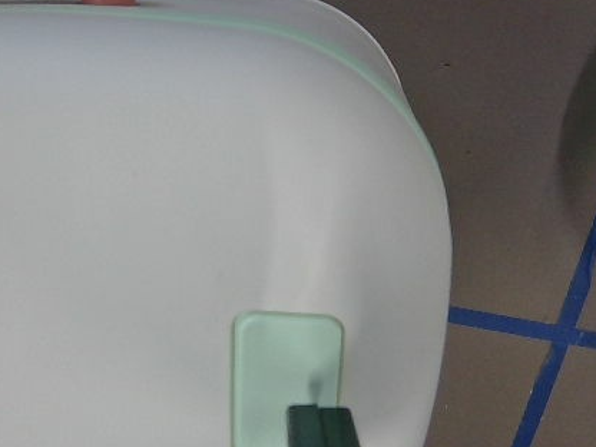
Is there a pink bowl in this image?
nope
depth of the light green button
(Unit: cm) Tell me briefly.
Approximately 15.8 cm.
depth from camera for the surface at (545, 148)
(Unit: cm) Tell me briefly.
The depth is 31.9 cm.
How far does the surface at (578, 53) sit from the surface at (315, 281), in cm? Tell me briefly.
21.3 cm or so.
